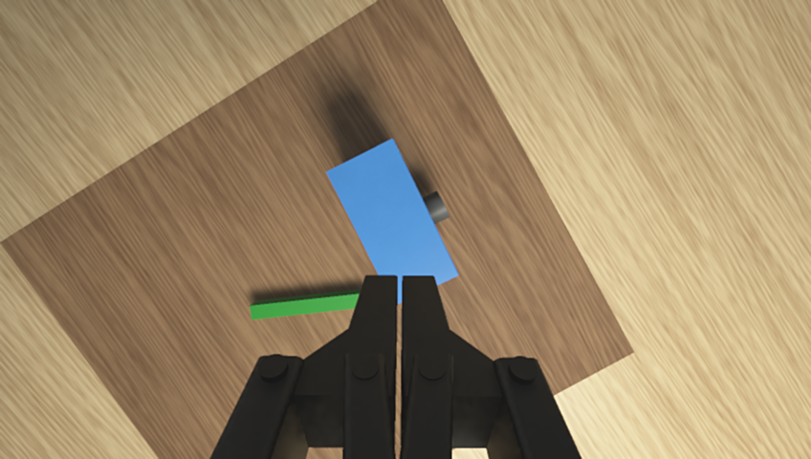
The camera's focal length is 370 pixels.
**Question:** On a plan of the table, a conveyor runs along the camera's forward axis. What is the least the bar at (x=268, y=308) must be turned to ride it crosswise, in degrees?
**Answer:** 6

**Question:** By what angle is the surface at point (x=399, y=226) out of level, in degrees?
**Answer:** 0

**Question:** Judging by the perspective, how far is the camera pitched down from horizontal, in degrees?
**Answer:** 83

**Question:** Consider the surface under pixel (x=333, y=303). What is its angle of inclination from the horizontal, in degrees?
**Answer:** 0

